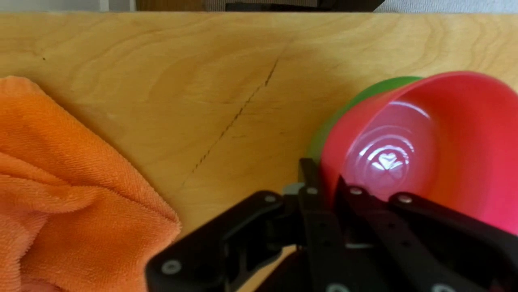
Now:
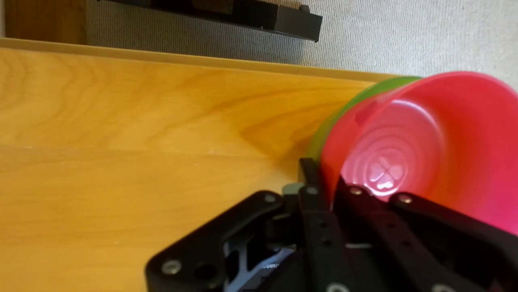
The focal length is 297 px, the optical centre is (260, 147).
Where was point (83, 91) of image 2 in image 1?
[489, 48]
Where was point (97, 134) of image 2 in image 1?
hidden
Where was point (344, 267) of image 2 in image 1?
on the gripper
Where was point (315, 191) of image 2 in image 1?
on the gripper
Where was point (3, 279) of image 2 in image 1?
hidden
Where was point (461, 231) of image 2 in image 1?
on the gripper
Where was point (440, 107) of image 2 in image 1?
moved
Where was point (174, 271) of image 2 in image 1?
on the gripper
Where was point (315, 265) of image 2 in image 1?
on the gripper
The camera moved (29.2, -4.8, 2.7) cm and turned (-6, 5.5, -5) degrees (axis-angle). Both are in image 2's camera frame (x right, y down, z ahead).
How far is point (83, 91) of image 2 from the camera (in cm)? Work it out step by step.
In image 1: (489, 48)
Lens distortion: small
Without the rotation = (489, 48) rotated by (6, -5.5, 5) degrees = (462, 39)
Parallax in x = 462 − 83 = 379 px
Pixels from centre = 462 − 260 = 202 px
Depth = (focal length × move right − pixels from centre × move ahead) ÷ parallax = (297 × 29.2 − 202 × 2.7) ÷ 379 = (8672.4 − 545.4) ÷ 379 = 8127 ÷ 379 = 21.4 cm
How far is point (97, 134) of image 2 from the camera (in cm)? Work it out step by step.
In image 1: hidden, so can't triangulate
Depth by eye ≈ 22.1 cm
